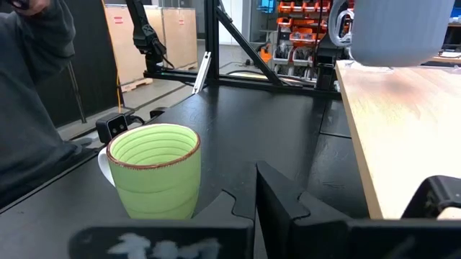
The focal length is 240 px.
**Question:** Compute the depth of the green mug in camera coordinates. (Unit: meters)
**Answer:** 0.210 meters

**Question:** Side offset from my fingertips to the green mug? (Unit: meters)
**Answer:** Left by 0.079 meters

